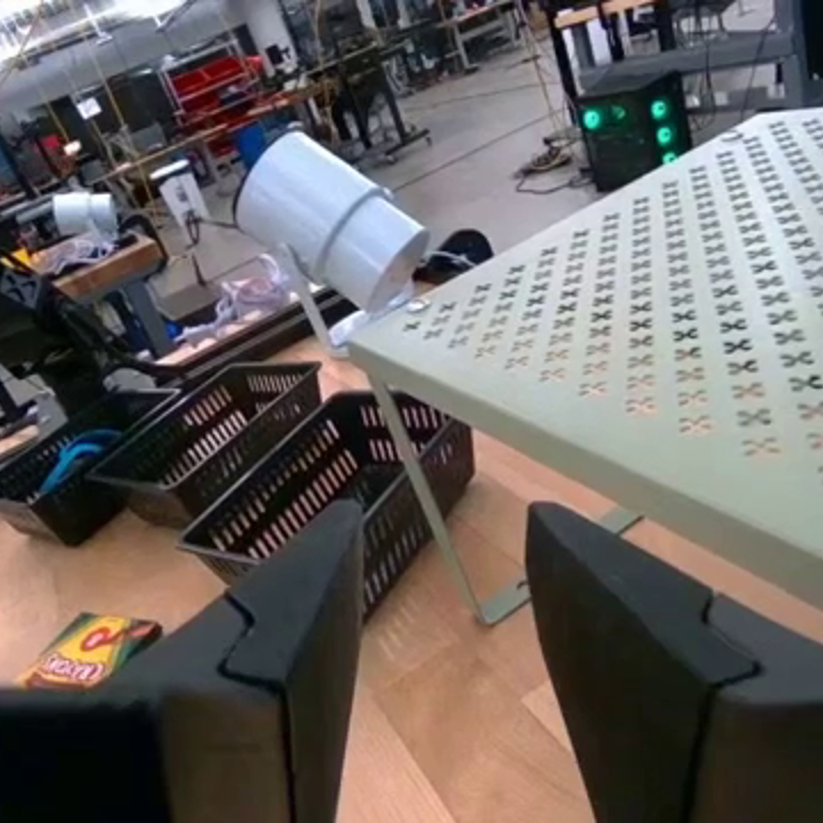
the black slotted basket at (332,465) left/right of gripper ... Left.
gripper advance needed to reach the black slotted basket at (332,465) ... 34.1 centimetres.
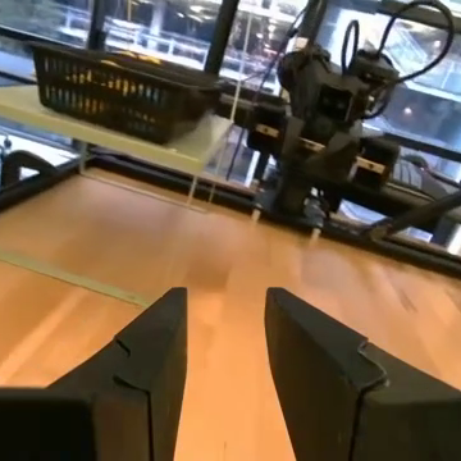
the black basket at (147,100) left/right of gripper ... Left.
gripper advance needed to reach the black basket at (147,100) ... 26.9 centimetres.
